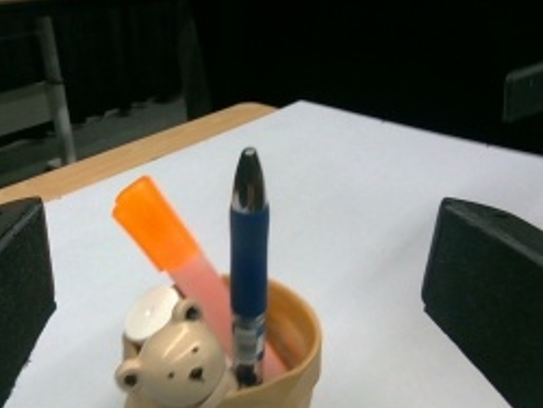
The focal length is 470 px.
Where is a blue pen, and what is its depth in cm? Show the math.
Location: (248, 268)
Endpoints: (231, 266), (266, 266)
Span in pixels = 266 - 231 = 35 px
True span ≈ 1.0 cm
Depth = focal length · true span / span in pixels = 470 · 1.0 / 35 = 13.4 cm
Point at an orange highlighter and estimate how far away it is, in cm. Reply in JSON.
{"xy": [177, 246], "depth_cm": 18.2}
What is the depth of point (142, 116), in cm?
255.7
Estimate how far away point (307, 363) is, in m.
0.171
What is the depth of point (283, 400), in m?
0.170
